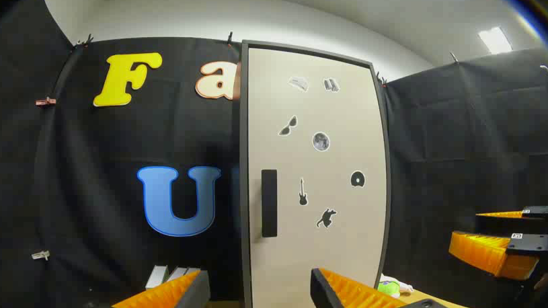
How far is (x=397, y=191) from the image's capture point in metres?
1.185

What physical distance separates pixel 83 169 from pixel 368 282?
1125 mm

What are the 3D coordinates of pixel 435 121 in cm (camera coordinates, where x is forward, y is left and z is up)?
(103.0, -98.7, 24.8)

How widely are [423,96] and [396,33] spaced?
1.049 meters

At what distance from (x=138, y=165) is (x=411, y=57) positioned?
2512 millimetres

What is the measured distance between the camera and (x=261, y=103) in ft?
1.558

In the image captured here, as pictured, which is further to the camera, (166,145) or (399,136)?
(399,136)

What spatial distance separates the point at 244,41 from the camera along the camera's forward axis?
1.651ft

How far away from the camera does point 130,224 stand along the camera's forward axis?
2.214 feet

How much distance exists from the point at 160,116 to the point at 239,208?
0.652 meters

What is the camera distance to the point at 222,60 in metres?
0.990

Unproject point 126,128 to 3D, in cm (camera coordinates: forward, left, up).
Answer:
(74.6, 61.3, 13.8)

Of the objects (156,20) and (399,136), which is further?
(399,136)

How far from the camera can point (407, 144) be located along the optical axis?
1.189 m

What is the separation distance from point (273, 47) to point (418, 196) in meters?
1.168

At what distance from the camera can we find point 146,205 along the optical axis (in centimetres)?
72.4

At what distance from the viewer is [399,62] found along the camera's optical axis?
1.579 m

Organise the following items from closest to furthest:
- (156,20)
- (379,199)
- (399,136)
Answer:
(379,199) → (156,20) → (399,136)

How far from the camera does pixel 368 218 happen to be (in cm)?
47.7

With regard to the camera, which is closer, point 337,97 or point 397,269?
point 337,97

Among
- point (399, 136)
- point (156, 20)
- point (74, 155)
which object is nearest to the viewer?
point (74, 155)

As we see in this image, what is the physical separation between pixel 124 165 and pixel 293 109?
706 millimetres

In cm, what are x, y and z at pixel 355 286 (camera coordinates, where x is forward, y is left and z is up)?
(10.7, -5.5, -9.5)
